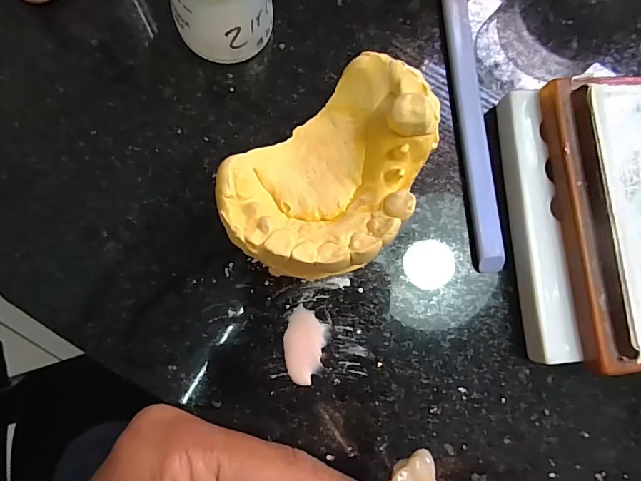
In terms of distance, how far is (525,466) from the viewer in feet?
0.46

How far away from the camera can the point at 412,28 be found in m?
0.16

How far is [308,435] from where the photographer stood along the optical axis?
0.13 m

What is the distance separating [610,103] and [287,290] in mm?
121

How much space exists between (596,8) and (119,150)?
0.628 ft

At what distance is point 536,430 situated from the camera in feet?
0.46

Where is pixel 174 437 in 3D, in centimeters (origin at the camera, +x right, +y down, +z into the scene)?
(-4.2, 5.6, 11.8)

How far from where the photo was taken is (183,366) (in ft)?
0.43

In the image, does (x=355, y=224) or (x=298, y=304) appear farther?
(x=298, y=304)

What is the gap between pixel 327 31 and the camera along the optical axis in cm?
15.3

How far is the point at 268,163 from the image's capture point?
0.13m

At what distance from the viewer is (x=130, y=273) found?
0.13 m

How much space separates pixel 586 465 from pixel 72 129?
8.14 inches

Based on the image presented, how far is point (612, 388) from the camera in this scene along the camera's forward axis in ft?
0.48

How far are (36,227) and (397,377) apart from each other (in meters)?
0.13

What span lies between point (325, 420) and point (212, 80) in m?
0.12

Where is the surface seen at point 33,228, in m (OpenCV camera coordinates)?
(-0.092, -0.004, 0.132)

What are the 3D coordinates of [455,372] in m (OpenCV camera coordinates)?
(0.046, 0.045, 0.141)

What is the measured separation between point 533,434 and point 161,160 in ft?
0.51
